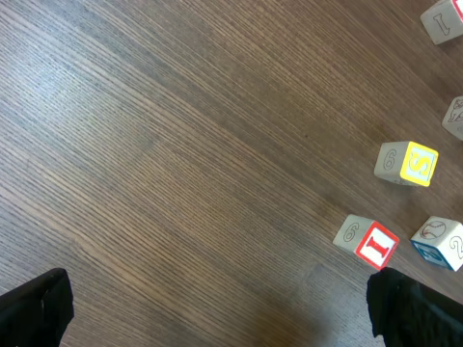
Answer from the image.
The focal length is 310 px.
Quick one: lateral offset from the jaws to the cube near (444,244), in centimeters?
17.8 centimeters right
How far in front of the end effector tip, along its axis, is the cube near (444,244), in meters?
Approx. 0.131 meters
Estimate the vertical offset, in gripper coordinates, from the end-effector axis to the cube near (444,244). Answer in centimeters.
9.0 centimeters down
